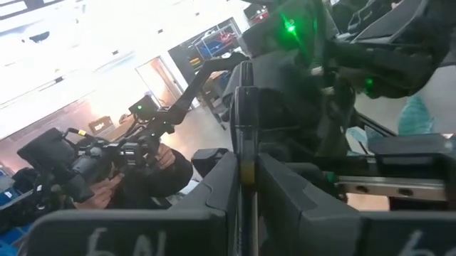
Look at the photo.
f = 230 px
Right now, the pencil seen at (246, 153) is 1.4 cm from the gripper tips.
